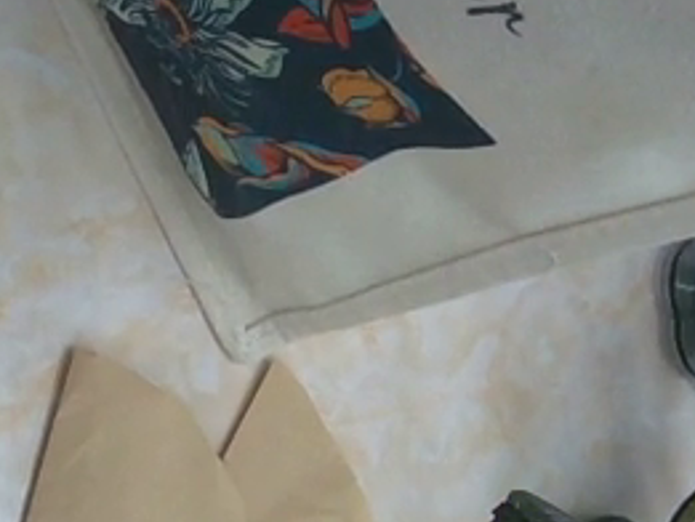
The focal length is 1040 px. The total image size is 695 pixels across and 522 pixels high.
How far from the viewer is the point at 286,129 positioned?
29.3 centimetres

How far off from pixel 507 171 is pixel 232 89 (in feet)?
0.255

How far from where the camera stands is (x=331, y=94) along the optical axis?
0.883 ft

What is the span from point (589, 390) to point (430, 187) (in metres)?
0.277

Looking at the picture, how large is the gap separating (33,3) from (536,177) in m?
0.179

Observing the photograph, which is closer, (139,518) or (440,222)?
(440,222)

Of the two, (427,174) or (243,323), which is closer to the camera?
(427,174)

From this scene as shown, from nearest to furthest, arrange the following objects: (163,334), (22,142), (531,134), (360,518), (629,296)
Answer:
(531,134), (22,142), (163,334), (360,518), (629,296)

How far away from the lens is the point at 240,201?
0.332m

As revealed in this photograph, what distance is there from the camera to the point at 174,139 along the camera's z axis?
1.111 ft

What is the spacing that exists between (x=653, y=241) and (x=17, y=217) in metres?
0.187

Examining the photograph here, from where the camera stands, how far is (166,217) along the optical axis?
1.195 feet

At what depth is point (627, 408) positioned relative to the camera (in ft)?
1.827

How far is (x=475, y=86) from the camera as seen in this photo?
24.1 centimetres

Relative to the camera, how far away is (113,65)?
1.151 feet

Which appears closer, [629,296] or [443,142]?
[443,142]

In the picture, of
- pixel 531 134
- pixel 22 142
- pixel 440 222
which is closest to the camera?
pixel 531 134

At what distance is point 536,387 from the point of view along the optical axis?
50.6 centimetres

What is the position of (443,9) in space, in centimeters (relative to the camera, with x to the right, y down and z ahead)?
(1.9, -5.1, 22.7)

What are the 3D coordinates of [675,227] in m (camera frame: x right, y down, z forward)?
(0.078, -0.007, 0.271)

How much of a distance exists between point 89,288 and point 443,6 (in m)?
0.166

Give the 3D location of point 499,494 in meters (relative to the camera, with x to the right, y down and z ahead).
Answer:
(0.067, 0.105, 0.478)

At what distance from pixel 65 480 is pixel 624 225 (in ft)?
0.593
